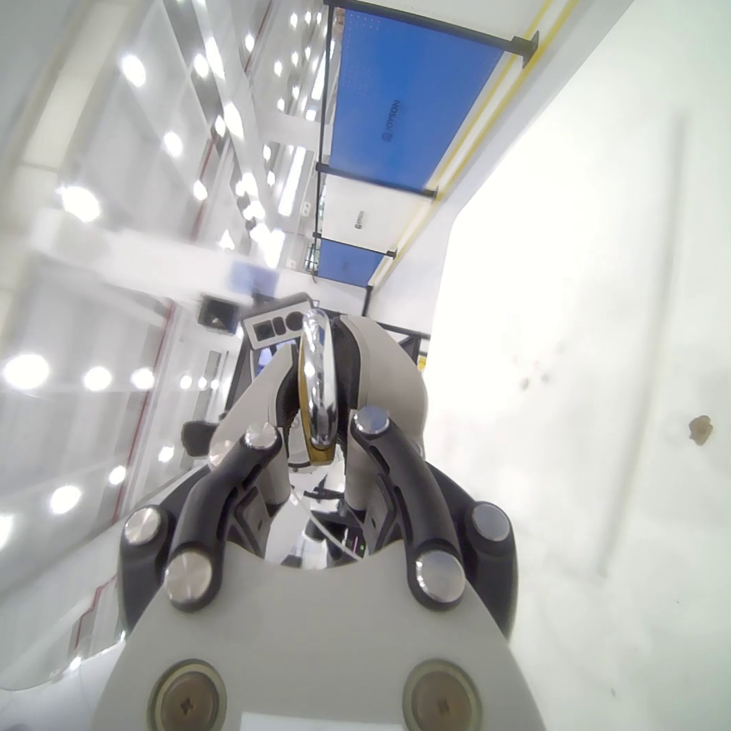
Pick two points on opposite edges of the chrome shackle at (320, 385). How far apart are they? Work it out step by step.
True size ~ 1.2 cm
Edge pixels: (298, 387), (336, 385)
Size in pixels = sqrt((336 - 298)**2 + (387 - 385)**2) = 38 px
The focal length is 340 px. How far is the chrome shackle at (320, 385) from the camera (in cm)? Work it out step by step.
Distance from the camera = focal length * true size / size in pixels = 340 * 1.2 / 38 = 10.7 cm
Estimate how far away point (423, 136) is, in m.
2.516
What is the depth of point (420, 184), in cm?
301.9
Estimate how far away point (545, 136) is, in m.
0.346
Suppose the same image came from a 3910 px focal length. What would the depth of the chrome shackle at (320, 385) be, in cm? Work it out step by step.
Distance from the camera = focal length * true size / size in pixels = 3910 * 1.2 / 38 = 123.5 cm
